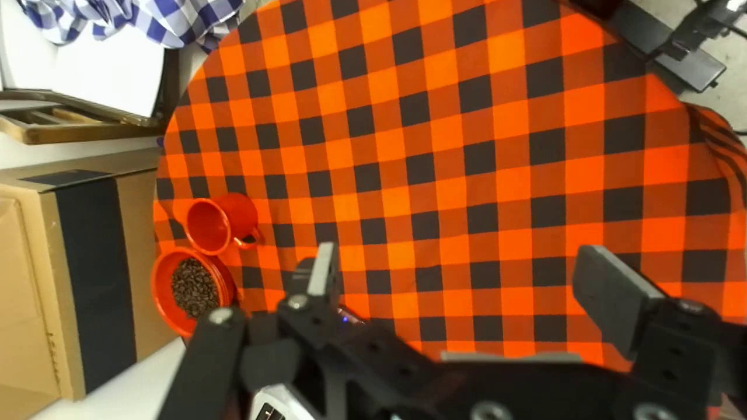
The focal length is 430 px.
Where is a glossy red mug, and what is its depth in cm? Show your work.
Pixel: (226, 209)
Edge pixels: (185, 230), (257, 218)
Apparent span = √((257 − 185)² + (230 − 218)²) = 73 px
True span ≈ 11.9 cm
Distance from the camera = focal length × true span / apparent span = 430 × 11.9 / 73 = 70.1 cm
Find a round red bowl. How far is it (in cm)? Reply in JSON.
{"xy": [182, 324], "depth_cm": 80.5}
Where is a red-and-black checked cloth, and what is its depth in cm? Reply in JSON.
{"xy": [452, 135], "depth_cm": 56.3}
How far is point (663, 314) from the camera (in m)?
0.111
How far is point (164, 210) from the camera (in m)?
0.816
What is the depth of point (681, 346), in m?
0.092
